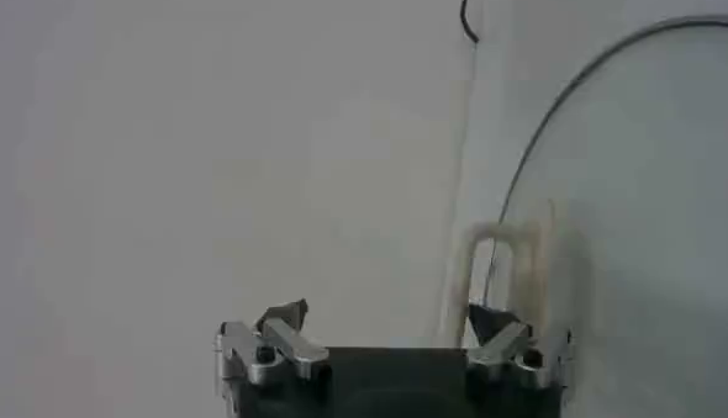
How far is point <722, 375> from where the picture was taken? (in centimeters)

I'd estimate 13.5 centimeters.

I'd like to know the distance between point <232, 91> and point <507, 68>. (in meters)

It's about 0.361 meters.

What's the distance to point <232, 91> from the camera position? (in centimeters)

Maybe 56.2 centimeters.

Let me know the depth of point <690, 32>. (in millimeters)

Estimated at 171 millimeters.

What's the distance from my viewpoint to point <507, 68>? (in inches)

The camera is 16.4 inches from point <507, 68>.

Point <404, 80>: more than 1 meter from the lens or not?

No

